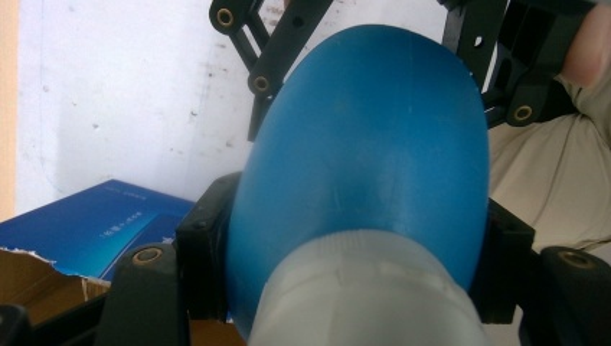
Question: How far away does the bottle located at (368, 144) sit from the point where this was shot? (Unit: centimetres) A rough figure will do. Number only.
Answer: 7

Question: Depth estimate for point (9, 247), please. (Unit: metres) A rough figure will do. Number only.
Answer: 0.22

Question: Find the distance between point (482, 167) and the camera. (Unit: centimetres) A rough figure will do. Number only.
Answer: 7

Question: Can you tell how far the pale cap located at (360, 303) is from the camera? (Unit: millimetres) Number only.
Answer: 49

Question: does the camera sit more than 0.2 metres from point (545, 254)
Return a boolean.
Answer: false

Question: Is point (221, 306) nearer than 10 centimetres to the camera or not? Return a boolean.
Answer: true

